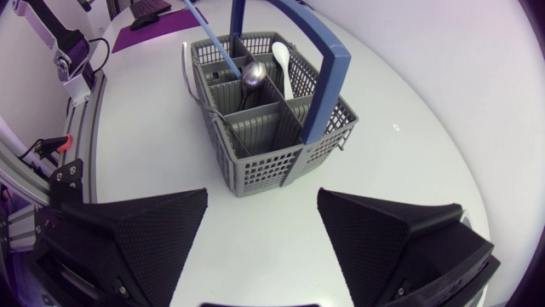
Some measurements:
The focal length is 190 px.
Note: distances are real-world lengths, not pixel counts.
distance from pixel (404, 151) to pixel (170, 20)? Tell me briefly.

I get 850 mm.

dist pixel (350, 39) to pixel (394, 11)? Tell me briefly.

Roughly 225 mm.

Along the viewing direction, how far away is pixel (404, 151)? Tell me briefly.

Around 345 mm.

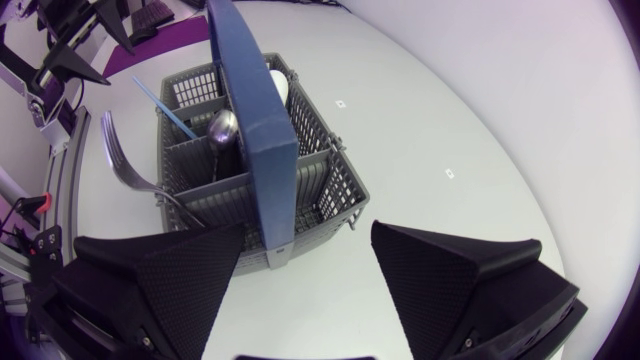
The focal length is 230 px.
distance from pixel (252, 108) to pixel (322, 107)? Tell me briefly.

I get 332 mm.

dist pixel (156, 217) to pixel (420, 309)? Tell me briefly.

Roughly 301 mm.

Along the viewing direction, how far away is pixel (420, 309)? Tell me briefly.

Around 60 mm.

